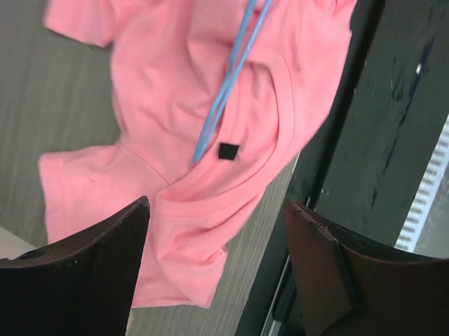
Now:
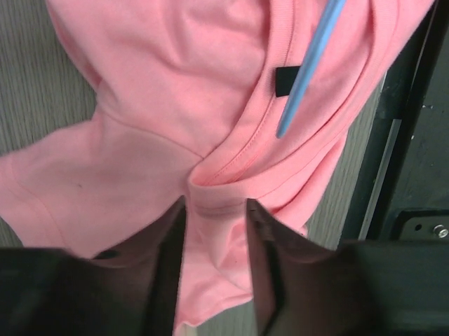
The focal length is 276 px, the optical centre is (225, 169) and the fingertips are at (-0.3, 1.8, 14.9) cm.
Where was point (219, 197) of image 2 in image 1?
[170, 208]
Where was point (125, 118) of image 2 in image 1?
[131, 148]
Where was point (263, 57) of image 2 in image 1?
[215, 136]
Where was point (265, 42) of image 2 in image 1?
[218, 129]
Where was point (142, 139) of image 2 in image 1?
[137, 163]
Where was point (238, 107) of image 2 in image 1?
[196, 159]
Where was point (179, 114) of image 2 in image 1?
[161, 155]
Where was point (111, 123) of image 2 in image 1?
[123, 148]
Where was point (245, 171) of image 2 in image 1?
[191, 198]
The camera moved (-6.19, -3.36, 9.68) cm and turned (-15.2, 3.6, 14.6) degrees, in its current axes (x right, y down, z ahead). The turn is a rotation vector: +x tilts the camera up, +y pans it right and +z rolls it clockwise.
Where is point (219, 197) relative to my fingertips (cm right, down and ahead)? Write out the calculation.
Same point in image 1: (170, 208)
Lens distortion: small
With the camera's turn undone = (170, 208) rotated by (15.2, -3.6, -14.6) degrees = (155, 150)
Disparity in x = 155 − 219 = -64 px
Pixels from centre = 155 − 225 = -70 px
Depth = (focal length × move right − pixels from centre × move ahead) ÷ disparity = (276 × (-6.19) − (-70) × 9.68) ÷ (-64) = (-1708.44 − (-677.6)) ÷ (-64) = -1030.84 ÷ (-64) = 16.1 cm
Right of the camera = (x − centre x) × depth ÷ focal length = (219 − 225) × 16.1 ÷ 276 = -0.4 cm
Down from the camera = (y − centre y) × depth ÷ focal length = (197 − 169) × 16.1 ÷ 276 = 1.6 cm
From the fingertips = (right, down, depth) − fingertips = (-0.4, 1.6, 16.1) − (-0.3, 1.8, 14.9) = (-0.1, -0.2, 1.2) cm
If I closed now, would that point be between the fingertips? maybe
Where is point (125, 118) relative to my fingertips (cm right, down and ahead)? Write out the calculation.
Same point in image 1: (131, 148)
Lens distortion: small
With the camera's turn undone = (131, 148) rotated by (15.2, -3.6, -14.6) degrees = (94, 100)
Disparity in x = 94 − 125 = -31 px
Pixels from centre = 94 − 225 = -131 px
Depth = (focal length × move right − pixels from centre × move ahead) ÷ disparity = (276 × (-6.19) − (-131) × 9.68) ÷ (-31) = (-1708.44 − (-1268.08)) ÷ (-31) = -440.36 ÷ (-31) = 14.2 cm
Right of the camera = (x − centre x) × depth ÷ focal length = (125 − 225) × 14.2 ÷ 276 = -5.1 cm
Down from the camera = (y − centre y) × depth ÷ focal length = (118 − 169) × 14.2 ÷ 276 = -2.6 cm
From the fingertips = (right, down, depth) − fingertips = (-5.1, -2.6, 14.2) − (-0.3, 1.8, 14.9) = (-4.8, -4.4, -0.7) cm
If I closed now, would that point be between the fingertips? no
